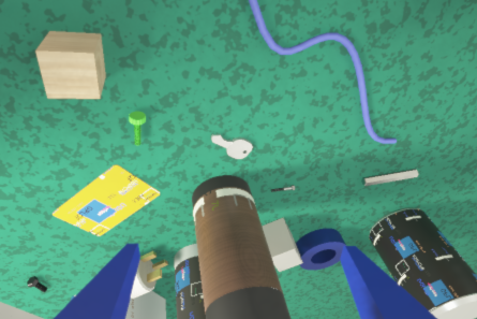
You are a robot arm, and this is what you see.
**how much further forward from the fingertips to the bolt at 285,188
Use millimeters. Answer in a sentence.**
Counting only the direction the gripper points, the bolt at 285,188 is ahead of the jaw tips by 155 mm.

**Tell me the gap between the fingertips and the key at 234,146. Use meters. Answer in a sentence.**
From the end effector fingertips to the key at 234,146 it is 0.136 m.

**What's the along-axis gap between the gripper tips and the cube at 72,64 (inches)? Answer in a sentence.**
Looking down the gripper's axis, the fingertips are behind the cube at 72,64 by 2.9 in.

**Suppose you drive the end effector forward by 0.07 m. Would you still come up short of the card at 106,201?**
yes

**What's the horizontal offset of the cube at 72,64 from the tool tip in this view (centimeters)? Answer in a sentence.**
I need to move sideways to line up with the cube at 72,64, and the move is 9.2 cm to the left.

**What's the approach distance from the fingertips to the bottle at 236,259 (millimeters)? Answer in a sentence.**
The approach-axis offset between the TCP and the bottle at 236,259 is 60 mm.

